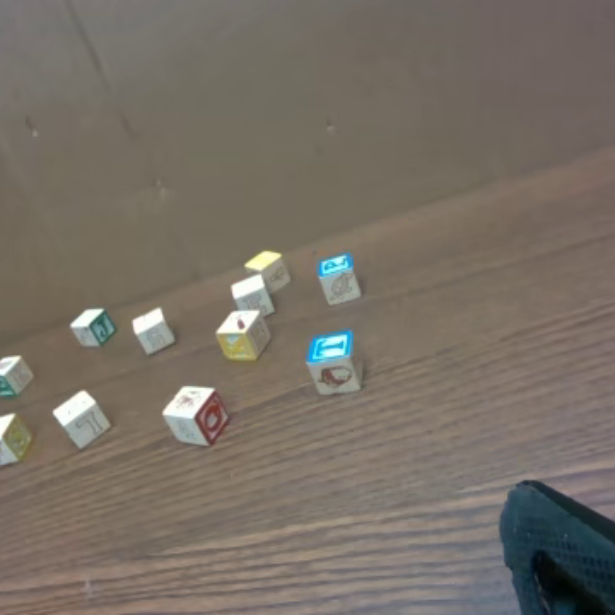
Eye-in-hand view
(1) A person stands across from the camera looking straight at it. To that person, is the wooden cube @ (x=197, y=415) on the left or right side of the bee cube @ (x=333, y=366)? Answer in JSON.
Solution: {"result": "right"}
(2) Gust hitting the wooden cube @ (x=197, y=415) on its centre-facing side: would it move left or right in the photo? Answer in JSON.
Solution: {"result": "left"}
